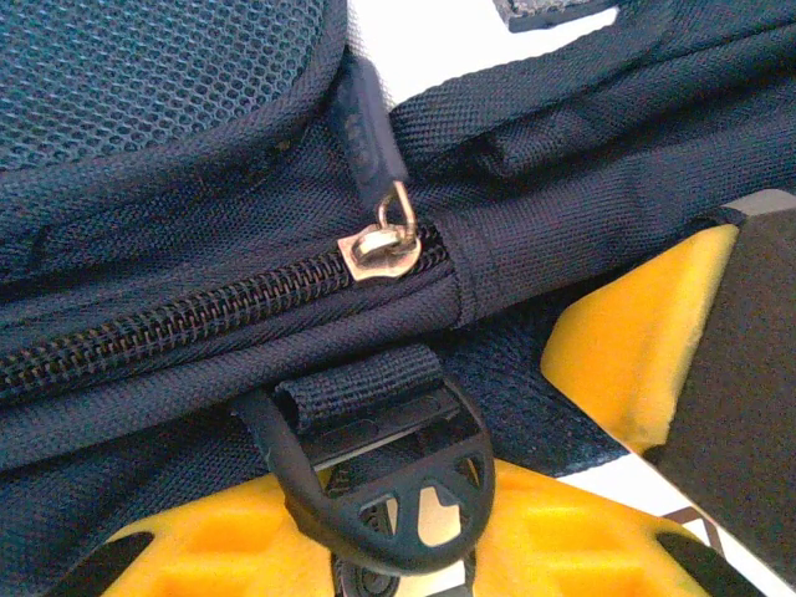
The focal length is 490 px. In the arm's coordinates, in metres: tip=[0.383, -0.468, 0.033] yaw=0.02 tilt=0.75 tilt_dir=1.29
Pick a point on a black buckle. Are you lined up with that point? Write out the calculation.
Black buckle: at (457, 465)
Where the gripper would land if lowered vertically: (403, 480)
Error right in the image ≈ 0.001 m
Error up in the image ≈ 0.004 m
Image right, in the arm's axes = (cos(yaw), sin(yaw)) = (cos(0.02), sin(0.02)) = (1.000, 0.020)
Image up, in the arm's axes = (-sin(yaw), cos(yaw)) = (-0.020, 1.000)
Move = error right × image right + error up × image up = 0.001 × (1.000, 0.020) + 0.004 × (-0.020, 1.000) = (0.001, 0.004) m
Target = tip + move = (0.383, -0.468) + (0.001, 0.004) = (0.384, -0.464) m
Length of the move = √(0.001² + 0.004²) = 0.004 m
Lined up (within 0.02 m)? 0.004 < 0.02, so yes
